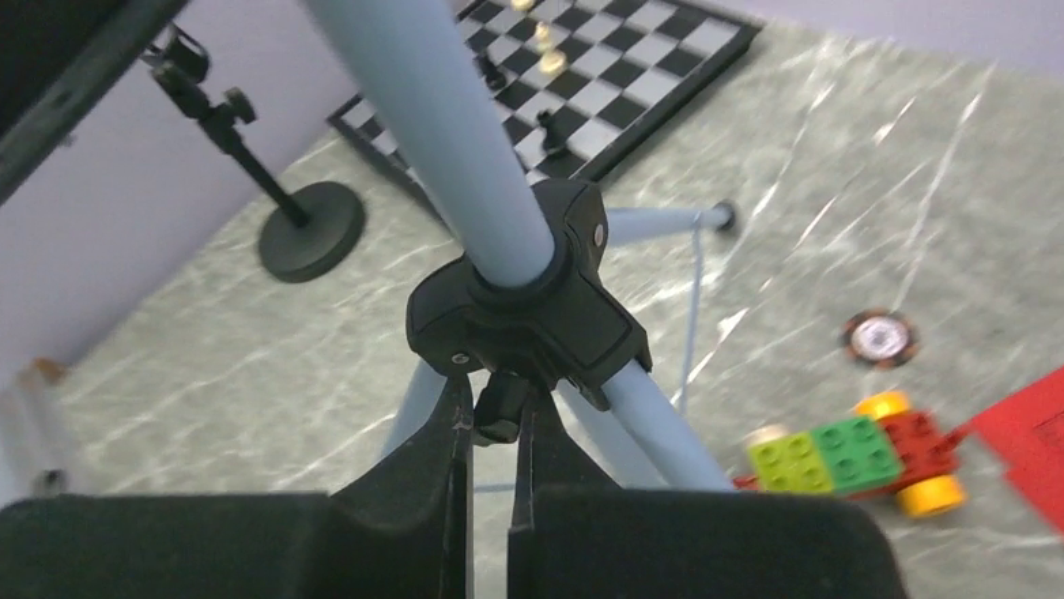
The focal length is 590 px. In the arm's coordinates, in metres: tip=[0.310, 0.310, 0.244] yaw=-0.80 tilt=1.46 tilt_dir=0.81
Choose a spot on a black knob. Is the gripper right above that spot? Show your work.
Black knob: at (501, 403)
Going straight down, the gripper lands at: (503, 398)
Gap right in the picture ≈ 0.004 m
Gap up in the picture ≈ -0.006 m
Picture right, in the arm's axes = (cos(yaw), sin(yaw)) = (cos(-0.80), sin(-0.80)) = (0.697, -0.717)
Picture up, in the arm's axes = (-sin(yaw), cos(yaw)) = (0.717, 0.697)
Move = gap right · picture right + gap up · picture up = 0.004 · (0.697, -0.717) + (-0.006) · (0.717, 0.697) = (-0.002, -0.007) m
New position = tip + move = (0.310, 0.310) + (-0.002, -0.007) = (0.308, 0.303) m
Length of the move = √((-0.002)² + (-0.007)²) = 0.007 m
Lined up (within 0.02 m)? 0.007 < 0.02, so yes
